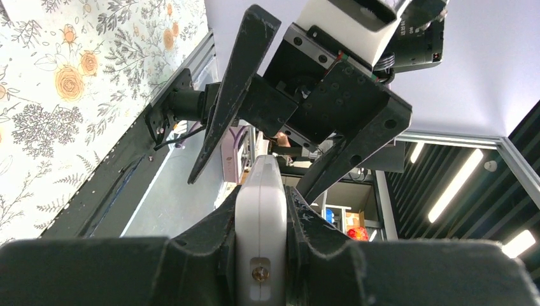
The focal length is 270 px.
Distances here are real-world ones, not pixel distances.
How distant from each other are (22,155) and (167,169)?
1.001 feet

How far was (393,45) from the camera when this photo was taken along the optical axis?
21.9 cm

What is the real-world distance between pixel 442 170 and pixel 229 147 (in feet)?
11.547

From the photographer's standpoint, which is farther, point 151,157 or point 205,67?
point 205,67

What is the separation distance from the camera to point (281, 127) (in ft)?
0.754

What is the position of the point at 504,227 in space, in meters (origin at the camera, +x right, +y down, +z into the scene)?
(2.242, 0.685, 2.601)

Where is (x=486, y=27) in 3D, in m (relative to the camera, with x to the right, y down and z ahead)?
(0.532, -0.317, 0.670)

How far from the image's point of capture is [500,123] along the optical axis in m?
0.845

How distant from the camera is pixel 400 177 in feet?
14.382

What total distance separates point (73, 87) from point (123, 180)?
6.29 inches

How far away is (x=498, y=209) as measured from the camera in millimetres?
2646

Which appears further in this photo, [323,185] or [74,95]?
[74,95]

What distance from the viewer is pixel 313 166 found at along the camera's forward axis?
212mm

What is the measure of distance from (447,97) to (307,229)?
90.7cm

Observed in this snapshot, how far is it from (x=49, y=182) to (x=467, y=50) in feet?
3.013

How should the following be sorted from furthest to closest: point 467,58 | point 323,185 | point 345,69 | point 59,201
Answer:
1. point 467,58
2. point 59,201
3. point 323,185
4. point 345,69

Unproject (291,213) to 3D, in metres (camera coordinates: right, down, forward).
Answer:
(0.008, 0.022, 0.105)

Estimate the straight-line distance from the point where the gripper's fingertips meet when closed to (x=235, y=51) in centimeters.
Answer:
8.8

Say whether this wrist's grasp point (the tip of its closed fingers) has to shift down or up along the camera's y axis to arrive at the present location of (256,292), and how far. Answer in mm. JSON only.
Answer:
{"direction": "down", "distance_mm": 24}

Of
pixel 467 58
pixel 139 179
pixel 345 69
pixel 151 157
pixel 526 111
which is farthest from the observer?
pixel 526 111

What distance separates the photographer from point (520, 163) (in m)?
0.815

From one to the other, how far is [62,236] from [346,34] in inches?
14.66

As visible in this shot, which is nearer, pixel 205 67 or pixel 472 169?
pixel 205 67

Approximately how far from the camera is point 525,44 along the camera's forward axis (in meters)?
0.685

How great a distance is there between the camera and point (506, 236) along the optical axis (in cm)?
262.4

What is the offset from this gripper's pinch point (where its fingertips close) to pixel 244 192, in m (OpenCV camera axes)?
(-0.006, -0.007, -0.060)

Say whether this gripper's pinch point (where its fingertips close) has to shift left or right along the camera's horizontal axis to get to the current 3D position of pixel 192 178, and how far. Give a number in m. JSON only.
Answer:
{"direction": "left", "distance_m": 0.054}
